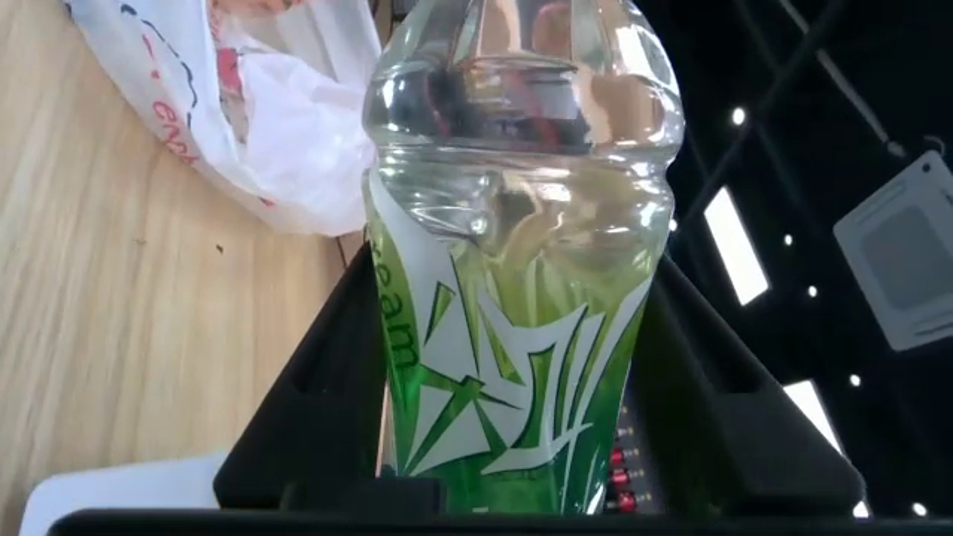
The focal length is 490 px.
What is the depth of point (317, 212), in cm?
24.9
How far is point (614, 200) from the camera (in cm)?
8.4
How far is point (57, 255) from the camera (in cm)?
16.8
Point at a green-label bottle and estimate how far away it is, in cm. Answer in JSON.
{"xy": [515, 283], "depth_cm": 8.4}
